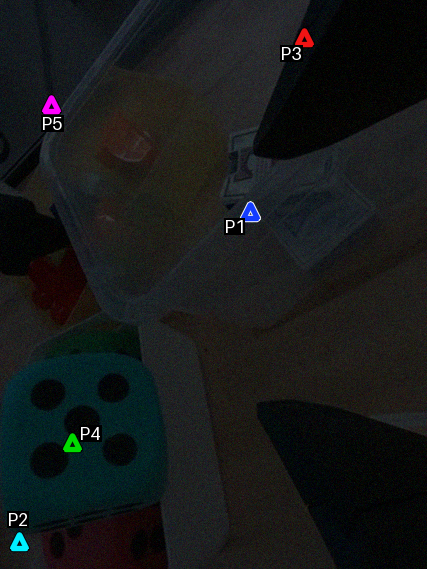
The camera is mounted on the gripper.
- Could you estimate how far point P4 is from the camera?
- 18.2 cm
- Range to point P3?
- 7.7 cm
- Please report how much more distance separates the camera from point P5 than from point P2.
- 209.8 cm
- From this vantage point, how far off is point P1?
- 16.8 cm
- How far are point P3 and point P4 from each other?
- 18.4 cm
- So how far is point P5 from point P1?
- 277.3 cm
